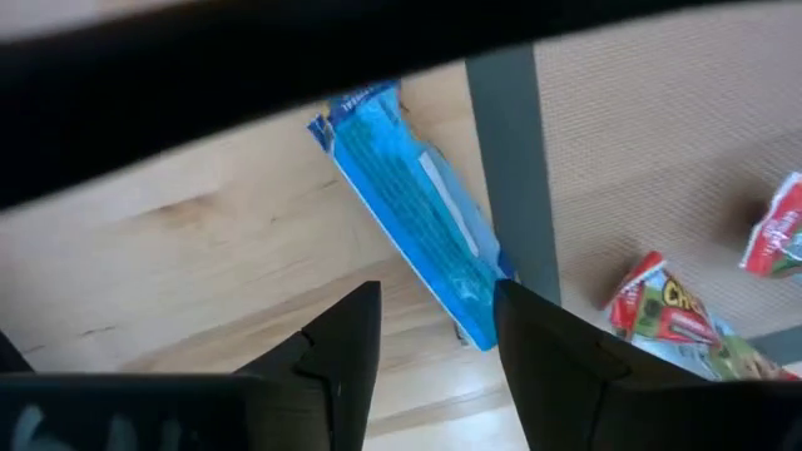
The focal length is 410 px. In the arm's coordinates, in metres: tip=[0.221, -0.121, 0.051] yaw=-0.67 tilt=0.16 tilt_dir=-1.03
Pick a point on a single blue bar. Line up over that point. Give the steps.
Single blue bar: at (414, 219)
Going straight down, the gripper lands at: (416, 239)
Error right in the image ≈ -0.001 m
Error up in the image ≈ 0.007 m
Image right, in the arm's axes = (cos(yaw), sin(yaw)) = (cos(-0.67), sin(-0.67)) = (0.784, -0.621)
Image up, in the arm's axes = (-sin(yaw), cos(yaw)) = (0.621, 0.784)
Move = error right × image right + error up × image up = -0.001 × (0.784, -0.621) + 0.007 × (0.621, 0.784) = (0.004, 0.006) m
New position = tip + move = (0.221, -0.121) + (0.004, 0.006) = (0.225, -0.115) m
Distance to move = √(0.004² + 0.006²) = 0.007 m
Already lined up (within 0.02 m)? 0.007 < 0.02, so yes
